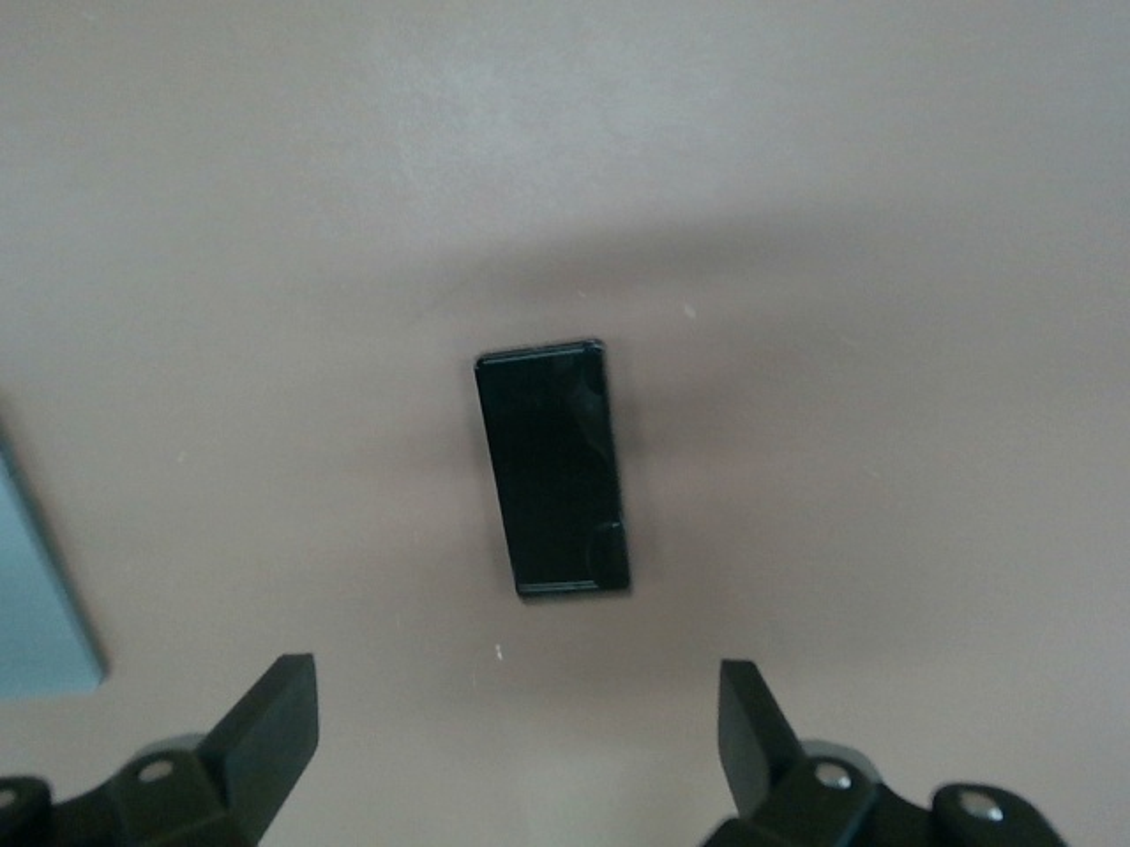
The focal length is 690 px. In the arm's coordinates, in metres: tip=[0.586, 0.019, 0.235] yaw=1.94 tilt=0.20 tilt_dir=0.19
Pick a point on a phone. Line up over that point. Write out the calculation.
Phone: pixel (542, 396)
Where the gripper would land: (560, 405)
Gap right in the image ≈ -0.010 m
Gap up in the image ≈ 0.006 m
Image right, in the arm's axes = (cos(yaw), sin(yaw)) = (cos(1.94), sin(1.94)) = (-0.361, 0.933)
Image up, in the arm's axes = (-sin(yaw), cos(yaw)) = (-0.933, -0.361)
Move = gap right × image right + gap up × image up = -0.010 × (-0.361, 0.933) + 0.006 × (-0.933, -0.361) = (-0.002, -0.011) m
New position = tip + move = (0.586, 0.019) + (-0.002, -0.011) = (0.584, 0.008) m
Length of the move = √((-0.002)² + (-0.011)²) = 0.011 m
Already lined up (within 0.02 m)? 0.011 < 0.02, so yes
